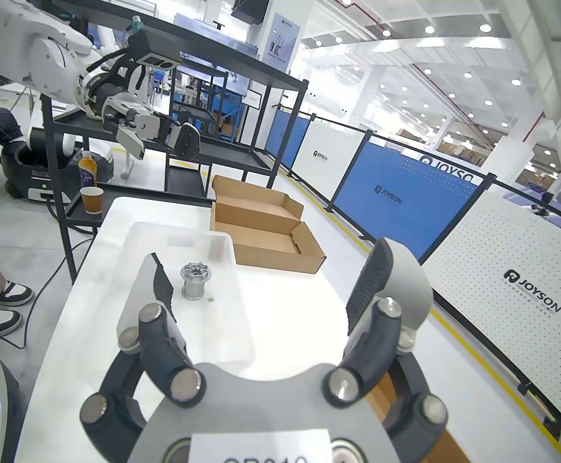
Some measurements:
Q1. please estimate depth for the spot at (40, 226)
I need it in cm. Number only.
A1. 115.1

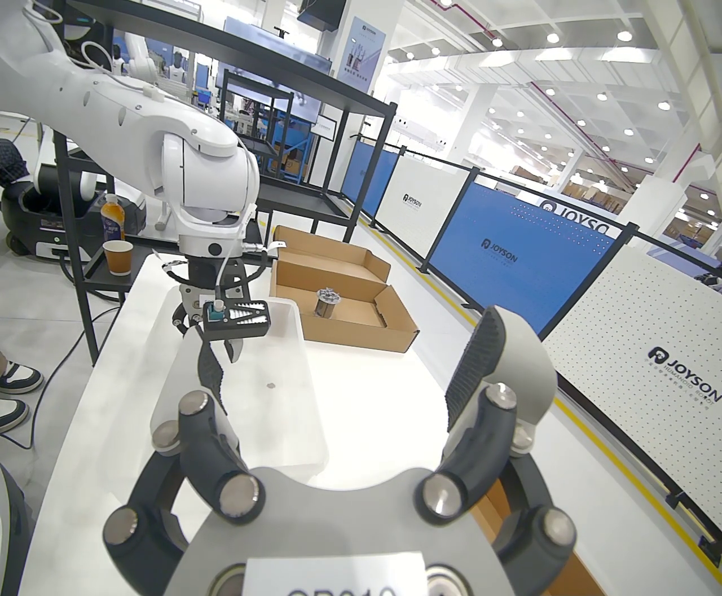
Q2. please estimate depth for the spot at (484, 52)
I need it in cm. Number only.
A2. 369.3

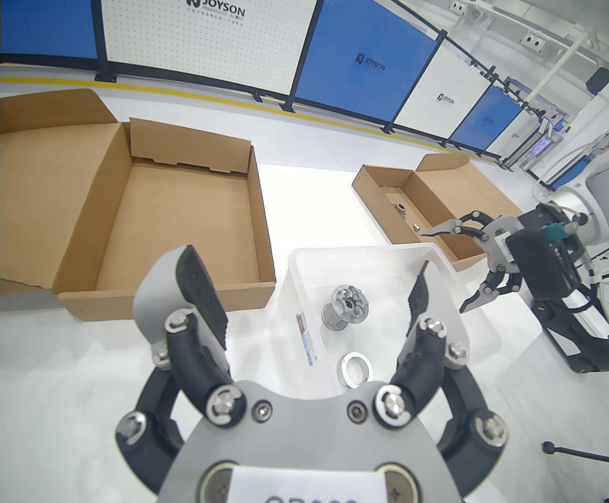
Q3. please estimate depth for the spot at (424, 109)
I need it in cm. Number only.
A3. 252.7

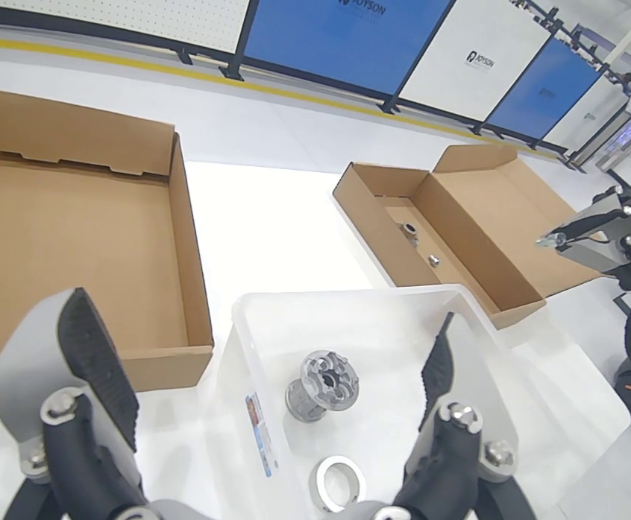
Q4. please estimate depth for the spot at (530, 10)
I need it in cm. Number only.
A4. 281.2

